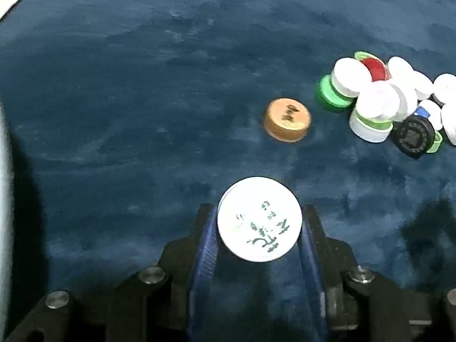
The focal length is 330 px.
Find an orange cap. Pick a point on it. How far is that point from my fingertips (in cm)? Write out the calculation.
Where the fingertips would meet: pixel (261, 217), depth ≈ 13.1 cm
Orange cap: pixel (287, 120), depth ≈ 21.0 cm
Forward = object depth − fingertip depth = 21.0 − 13.1 = 7.9 cm
Right of the fingertips ≈ 1.7 cm
Down from the fingertips ≈ -4.3 cm
Distance = √(forward² + right² + down²) = √(7.9² + 1.7² + (-4.3)²) = 9.2 cm
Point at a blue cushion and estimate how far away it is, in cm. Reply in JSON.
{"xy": [168, 56], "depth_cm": 24.5}
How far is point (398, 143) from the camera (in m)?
0.23
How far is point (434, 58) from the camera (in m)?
0.34
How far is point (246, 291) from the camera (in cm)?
15.9
